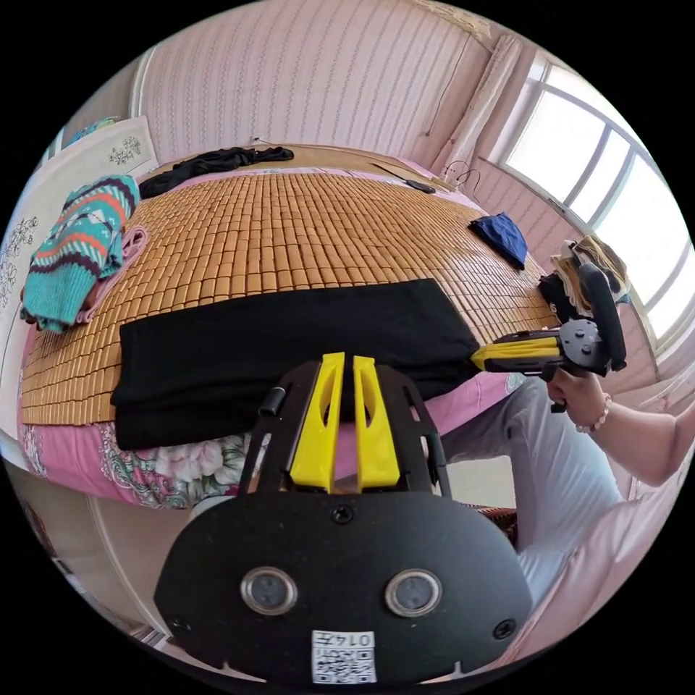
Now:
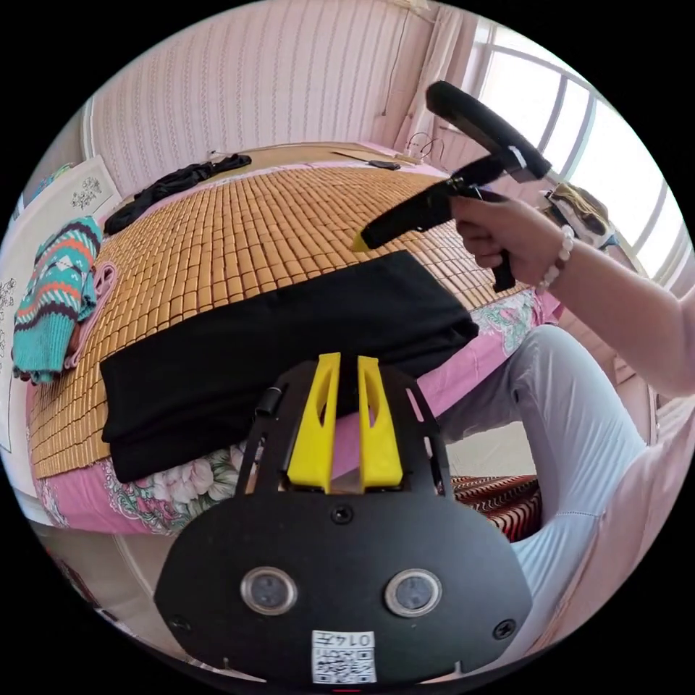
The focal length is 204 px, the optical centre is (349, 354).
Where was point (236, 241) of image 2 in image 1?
[274, 236]
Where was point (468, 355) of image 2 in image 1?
[473, 387]
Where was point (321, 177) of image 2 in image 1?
[360, 188]
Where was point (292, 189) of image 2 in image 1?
[332, 195]
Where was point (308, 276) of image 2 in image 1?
[340, 285]
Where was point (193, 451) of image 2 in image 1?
[206, 431]
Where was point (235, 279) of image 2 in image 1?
[270, 275]
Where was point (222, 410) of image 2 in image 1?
[245, 398]
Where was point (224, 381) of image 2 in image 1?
[251, 371]
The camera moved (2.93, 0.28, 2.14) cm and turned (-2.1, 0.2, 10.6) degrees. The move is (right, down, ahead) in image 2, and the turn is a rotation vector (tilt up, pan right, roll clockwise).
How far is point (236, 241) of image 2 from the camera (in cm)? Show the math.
In image 1: (274, 236)
Lens distortion: too large to triangulate
Depth ≈ 36.9 cm
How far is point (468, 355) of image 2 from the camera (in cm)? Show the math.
In image 1: (473, 387)
Lens distortion: too large to triangulate
Depth ≈ 30.2 cm
